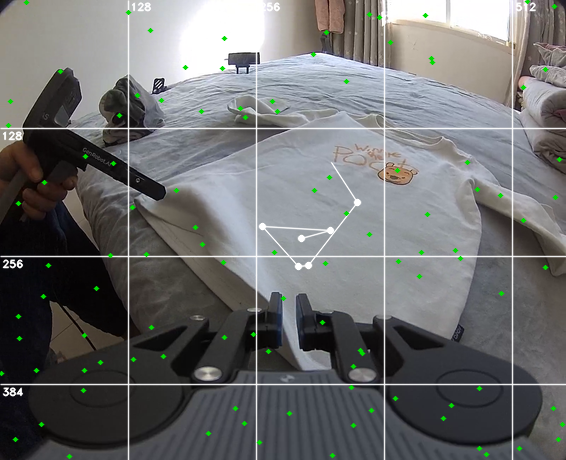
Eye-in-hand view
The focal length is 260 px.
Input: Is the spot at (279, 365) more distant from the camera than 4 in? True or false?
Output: true
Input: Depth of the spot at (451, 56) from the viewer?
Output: The camera is 64.2 in from the spot at (451, 56).
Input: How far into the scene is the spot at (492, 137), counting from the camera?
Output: Approximately 19.8 in.
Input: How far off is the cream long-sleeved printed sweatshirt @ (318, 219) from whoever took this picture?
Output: It's roughly 10.6 in from the lens.
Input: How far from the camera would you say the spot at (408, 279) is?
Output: I'd estimate 8.1 in.
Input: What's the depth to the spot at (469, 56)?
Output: Around 59.1 in.
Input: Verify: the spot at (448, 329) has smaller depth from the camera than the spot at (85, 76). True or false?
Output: true
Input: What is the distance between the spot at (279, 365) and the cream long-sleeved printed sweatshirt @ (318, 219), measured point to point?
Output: Best guess: 6.3 in.
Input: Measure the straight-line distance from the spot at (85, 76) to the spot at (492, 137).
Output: It comes to 83.3 in.
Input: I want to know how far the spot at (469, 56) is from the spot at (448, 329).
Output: Somewhere around 103.8 in.
